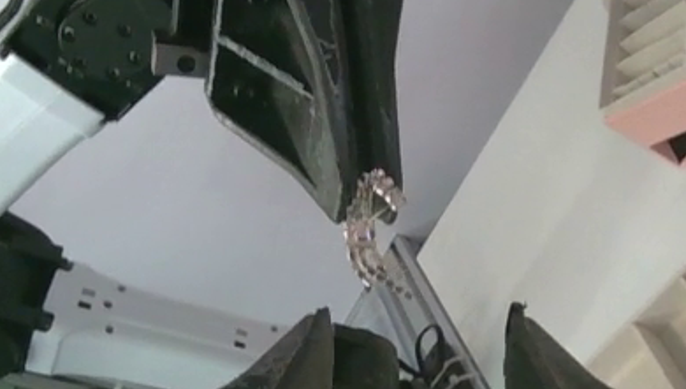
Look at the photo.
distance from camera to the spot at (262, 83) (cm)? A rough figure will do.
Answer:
approx. 24 centimetres
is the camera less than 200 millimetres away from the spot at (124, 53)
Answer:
nope
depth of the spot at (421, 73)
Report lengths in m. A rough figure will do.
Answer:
approx. 0.82 metres
